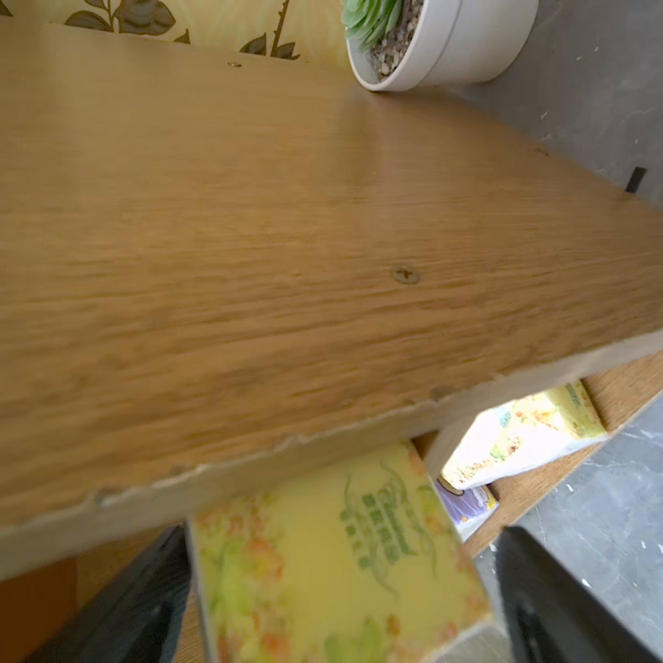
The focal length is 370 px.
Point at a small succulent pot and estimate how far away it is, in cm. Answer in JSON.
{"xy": [416, 42], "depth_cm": 19.5}
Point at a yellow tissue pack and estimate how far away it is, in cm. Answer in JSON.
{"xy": [335, 572], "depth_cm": 6.3}
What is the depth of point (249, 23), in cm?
34.0
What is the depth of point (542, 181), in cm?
17.7
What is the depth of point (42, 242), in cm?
7.9
